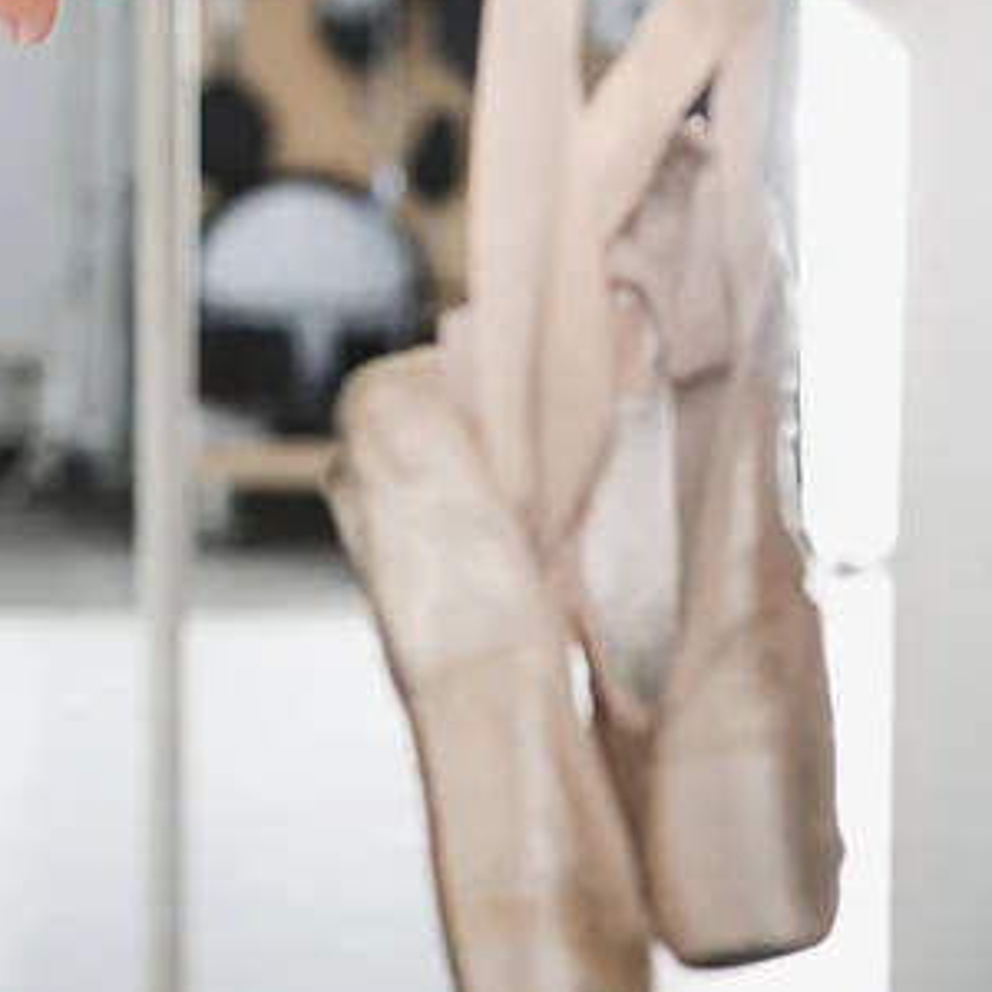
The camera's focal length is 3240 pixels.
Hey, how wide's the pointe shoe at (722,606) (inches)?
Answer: It's about 2.8 in across.
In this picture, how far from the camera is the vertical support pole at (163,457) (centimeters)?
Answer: The depth is 222.2 cm.
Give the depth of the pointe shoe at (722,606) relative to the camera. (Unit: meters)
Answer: I'd estimate 1.035 m.
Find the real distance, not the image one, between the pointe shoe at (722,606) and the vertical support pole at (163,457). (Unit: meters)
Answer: Estimated: 1.212 m.
